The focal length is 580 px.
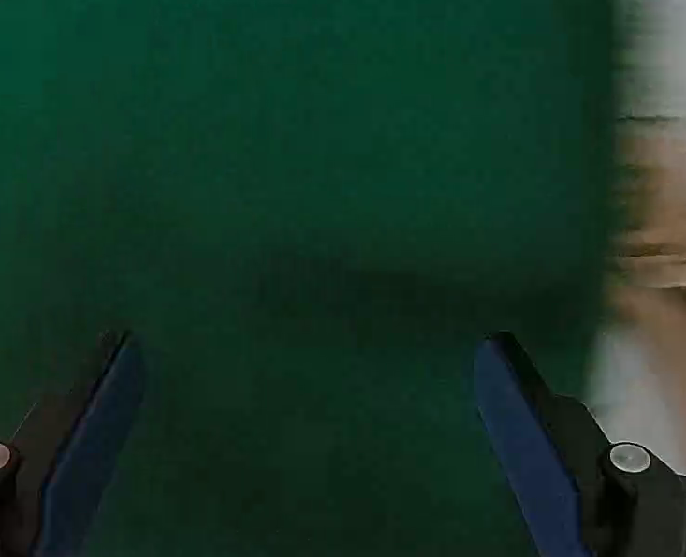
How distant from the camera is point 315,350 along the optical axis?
164 millimetres

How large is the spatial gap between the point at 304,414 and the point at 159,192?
0.08 metres

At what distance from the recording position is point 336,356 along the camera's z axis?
162 millimetres

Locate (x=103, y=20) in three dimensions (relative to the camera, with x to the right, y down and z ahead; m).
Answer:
(-0.080, -0.085, 0.168)

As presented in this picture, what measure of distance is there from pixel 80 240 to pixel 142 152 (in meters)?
0.04

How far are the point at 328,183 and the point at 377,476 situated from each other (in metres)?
0.09

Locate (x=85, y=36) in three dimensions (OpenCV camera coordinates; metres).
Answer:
(-0.088, -0.081, 0.172)

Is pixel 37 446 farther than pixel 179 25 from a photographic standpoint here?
No

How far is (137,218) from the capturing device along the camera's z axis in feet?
0.58

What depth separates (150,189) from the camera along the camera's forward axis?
17.4 cm

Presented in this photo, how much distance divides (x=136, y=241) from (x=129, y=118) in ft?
0.13

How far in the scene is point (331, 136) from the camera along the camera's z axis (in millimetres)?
150

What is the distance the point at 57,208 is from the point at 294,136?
98 millimetres

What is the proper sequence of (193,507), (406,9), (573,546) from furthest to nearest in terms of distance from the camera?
1. (193,507)
2. (406,9)
3. (573,546)

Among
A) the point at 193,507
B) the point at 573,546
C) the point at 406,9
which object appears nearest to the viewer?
the point at 573,546

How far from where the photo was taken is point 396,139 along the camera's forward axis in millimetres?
145

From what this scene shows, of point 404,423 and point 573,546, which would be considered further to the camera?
point 404,423

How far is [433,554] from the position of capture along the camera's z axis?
6.49 inches

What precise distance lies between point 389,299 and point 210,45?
89 millimetres

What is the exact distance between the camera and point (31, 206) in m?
0.20

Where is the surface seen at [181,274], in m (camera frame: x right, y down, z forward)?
(-0.050, 0.000, 0.175)

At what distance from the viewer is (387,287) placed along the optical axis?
0.15 meters

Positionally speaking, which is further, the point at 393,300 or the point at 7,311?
the point at 7,311
